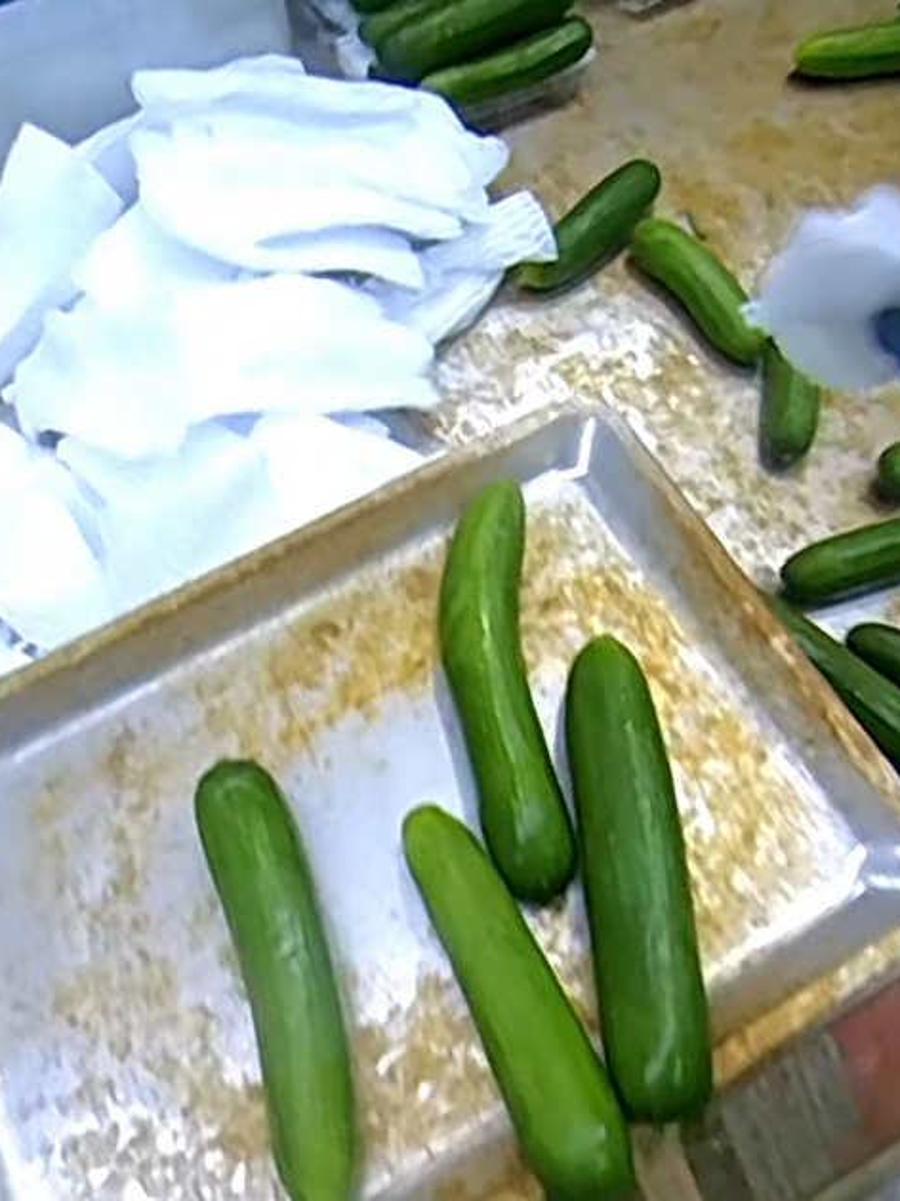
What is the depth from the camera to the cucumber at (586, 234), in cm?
70.7
